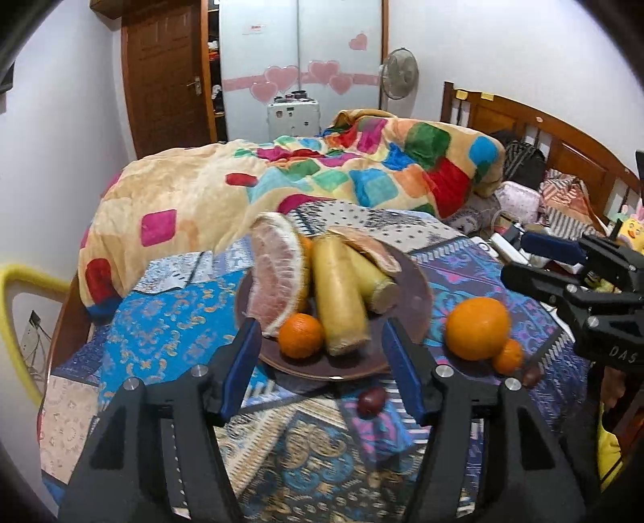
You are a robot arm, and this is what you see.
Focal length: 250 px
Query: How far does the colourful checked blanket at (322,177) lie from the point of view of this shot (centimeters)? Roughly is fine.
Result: Looks like 58 cm.
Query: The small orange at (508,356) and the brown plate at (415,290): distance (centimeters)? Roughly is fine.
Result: It's about 12 cm.
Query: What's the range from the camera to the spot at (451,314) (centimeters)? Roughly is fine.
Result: It's roughly 20 cm from the lens.
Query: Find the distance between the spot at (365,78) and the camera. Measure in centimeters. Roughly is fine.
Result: Looks like 171 cm.
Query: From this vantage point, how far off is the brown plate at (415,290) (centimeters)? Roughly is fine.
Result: 24 cm from the camera.
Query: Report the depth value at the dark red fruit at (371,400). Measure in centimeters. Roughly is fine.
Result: Somewhere near 16 cm.
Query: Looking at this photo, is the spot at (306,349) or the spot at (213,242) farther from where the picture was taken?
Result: My answer is the spot at (213,242).
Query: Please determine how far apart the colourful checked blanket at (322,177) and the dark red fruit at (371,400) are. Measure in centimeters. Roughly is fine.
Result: Estimated: 53 cm.
